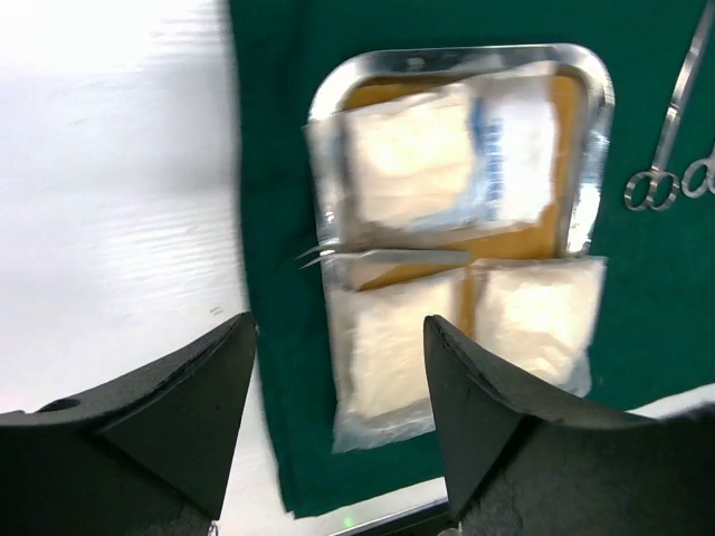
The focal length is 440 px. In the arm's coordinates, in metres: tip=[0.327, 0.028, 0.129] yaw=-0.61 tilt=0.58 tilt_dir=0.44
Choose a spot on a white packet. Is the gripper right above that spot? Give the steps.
White packet: at (537, 306)
Going straight down, the gripper lands at: (289, 233)
Gap right in the image ≈ 0.162 m
Gap up in the image ≈ -0.061 m
Image right, in the arm's axes = (cos(yaw), sin(yaw)) = (cos(-0.61), sin(-0.61)) = (0.820, -0.573)
Image up, in the arm's axes = (-sin(yaw), cos(yaw)) = (0.573, 0.820)
Move = gap right × image right + gap up × image up = 0.162 × (0.820, -0.573) + (-0.061) × (0.573, 0.820) = (0.098, -0.143) m
New position = tip + move = (0.327, 0.028) + (0.098, -0.143) = (0.425, -0.115) m
Distance to move = √(0.098² + (-0.143)²) = 0.173 m
Lined up (within 0.02 m)? 0.173 ≥ 0.02, so no
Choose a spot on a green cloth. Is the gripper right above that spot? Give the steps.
Green cloth: at (651, 352)
Going straight down, the gripper lands at: (289, 233)
Gap right in the image ≈ 0.329 m
Gap up in the image ≈ -0.147 m
Image right, in the arm's axes = (cos(yaw), sin(yaw)) = (cos(-0.61), sin(-0.61)) = (0.820, -0.573)
Image up, in the arm's axes = (-sin(yaw), cos(yaw)) = (0.573, 0.820)
Move = gap right × image right + gap up × image up = 0.329 × (0.820, -0.573) + (-0.147) × (0.573, 0.820) = (0.186, -0.309) m
New position = tip + move = (0.327, 0.028) + (0.186, -0.309) = (0.513, -0.281) m
Distance to move = √(0.186² + (-0.309)²) = 0.361 m
Lined up (within 0.02 m)? 0.361 ≥ 0.02, so no
